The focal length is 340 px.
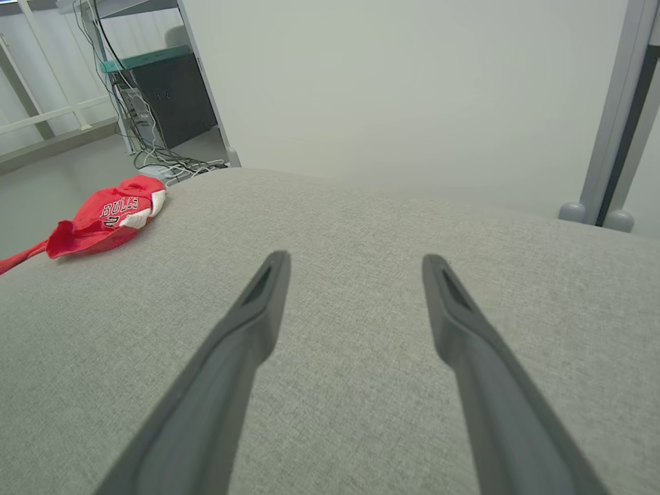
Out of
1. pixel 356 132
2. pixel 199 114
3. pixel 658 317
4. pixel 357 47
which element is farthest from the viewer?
pixel 199 114

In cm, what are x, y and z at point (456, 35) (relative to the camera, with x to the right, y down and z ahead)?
(20.6, -35.0, 52.7)

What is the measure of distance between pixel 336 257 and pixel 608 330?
211 mm

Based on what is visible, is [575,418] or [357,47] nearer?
[575,418]

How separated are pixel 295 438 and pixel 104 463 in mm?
116

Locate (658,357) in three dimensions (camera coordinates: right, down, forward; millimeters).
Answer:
(194, 65, 177)

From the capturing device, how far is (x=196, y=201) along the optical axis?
0.490 m

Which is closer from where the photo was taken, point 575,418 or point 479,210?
point 575,418

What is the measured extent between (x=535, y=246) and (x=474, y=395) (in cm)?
27.2

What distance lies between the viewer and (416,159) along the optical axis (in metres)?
0.698

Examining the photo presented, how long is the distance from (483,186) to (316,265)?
468 millimetres

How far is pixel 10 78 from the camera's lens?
8.237 feet

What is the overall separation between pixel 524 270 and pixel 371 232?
14.6 centimetres

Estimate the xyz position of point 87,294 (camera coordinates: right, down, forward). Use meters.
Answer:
(-0.236, 0.046, 0.343)

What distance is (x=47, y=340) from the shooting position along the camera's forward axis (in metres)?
0.303

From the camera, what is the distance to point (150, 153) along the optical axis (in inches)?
82.15

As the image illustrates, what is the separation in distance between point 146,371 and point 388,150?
62.6 centimetres

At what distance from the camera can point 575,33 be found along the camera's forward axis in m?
0.425

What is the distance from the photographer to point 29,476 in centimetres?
20.9

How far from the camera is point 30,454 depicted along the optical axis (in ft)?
0.725

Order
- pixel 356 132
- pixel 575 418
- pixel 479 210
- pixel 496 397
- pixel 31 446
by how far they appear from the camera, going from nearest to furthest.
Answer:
pixel 496 397, pixel 575 418, pixel 31 446, pixel 479 210, pixel 356 132

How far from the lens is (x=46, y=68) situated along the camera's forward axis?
261.4cm

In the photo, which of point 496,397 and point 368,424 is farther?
point 368,424
